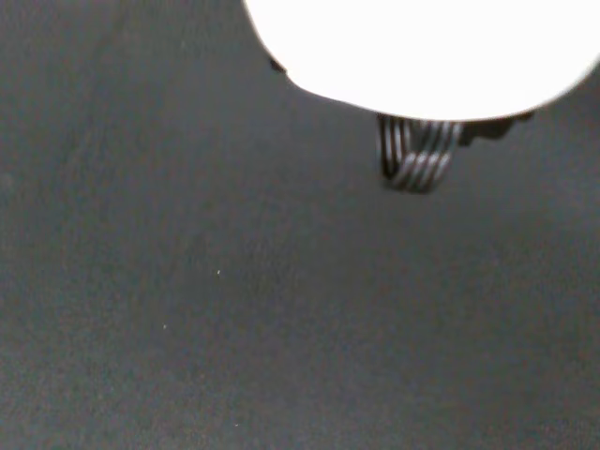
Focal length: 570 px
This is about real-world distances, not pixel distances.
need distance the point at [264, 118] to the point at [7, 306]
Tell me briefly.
~5.0 inches
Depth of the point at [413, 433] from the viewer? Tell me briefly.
It's 8.1 inches away.
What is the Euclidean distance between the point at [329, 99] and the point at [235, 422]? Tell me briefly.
I'd say 5.1 inches.
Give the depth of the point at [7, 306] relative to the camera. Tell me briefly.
Around 9.1 inches.
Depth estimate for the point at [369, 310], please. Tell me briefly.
The depth is 8.4 inches.
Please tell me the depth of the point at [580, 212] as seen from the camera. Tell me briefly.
8.3 inches.
